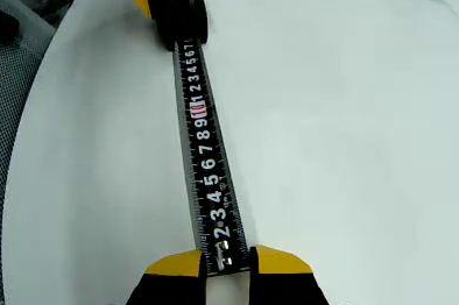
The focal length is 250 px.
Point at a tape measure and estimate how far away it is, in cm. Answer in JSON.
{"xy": [219, 232], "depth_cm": 11.9}
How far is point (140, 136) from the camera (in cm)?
16.8
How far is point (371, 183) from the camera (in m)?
0.141
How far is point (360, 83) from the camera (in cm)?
18.2
